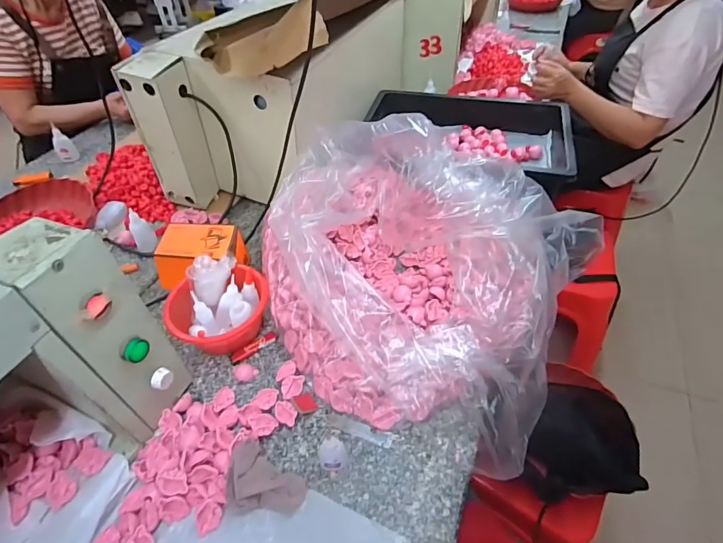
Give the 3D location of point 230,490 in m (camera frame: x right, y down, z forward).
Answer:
(-0.149, 0.249, 0.474)

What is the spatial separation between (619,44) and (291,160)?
0.965 metres

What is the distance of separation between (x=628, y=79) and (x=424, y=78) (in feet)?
1.691

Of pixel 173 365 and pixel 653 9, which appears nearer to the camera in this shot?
pixel 173 365

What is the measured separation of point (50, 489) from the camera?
479 millimetres

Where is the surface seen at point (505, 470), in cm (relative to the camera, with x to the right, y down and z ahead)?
(19.0, 26.3, 55.2)

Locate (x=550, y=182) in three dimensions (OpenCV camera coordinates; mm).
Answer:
(375, -177, 827)

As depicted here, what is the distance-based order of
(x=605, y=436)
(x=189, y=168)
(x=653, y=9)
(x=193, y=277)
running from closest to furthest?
(x=193, y=277) < (x=605, y=436) < (x=189, y=168) < (x=653, y=9)

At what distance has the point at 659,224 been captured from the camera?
5.522 ft

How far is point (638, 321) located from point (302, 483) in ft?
5.584

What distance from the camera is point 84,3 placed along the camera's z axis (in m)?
1.204

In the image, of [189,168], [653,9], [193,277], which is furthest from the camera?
[653,9]

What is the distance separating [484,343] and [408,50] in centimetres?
91.2

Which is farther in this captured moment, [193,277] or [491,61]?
[491,61]

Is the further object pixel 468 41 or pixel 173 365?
pixel 468 41

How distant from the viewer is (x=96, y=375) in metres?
0.444

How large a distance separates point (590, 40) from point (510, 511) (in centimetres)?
245.4

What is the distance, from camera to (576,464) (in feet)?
2.303

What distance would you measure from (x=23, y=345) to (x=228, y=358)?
0.995 feet

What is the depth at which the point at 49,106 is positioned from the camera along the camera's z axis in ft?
3.859

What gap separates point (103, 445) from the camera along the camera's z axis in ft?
1.711

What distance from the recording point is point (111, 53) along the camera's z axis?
1282mm

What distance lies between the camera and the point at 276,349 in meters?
0.645
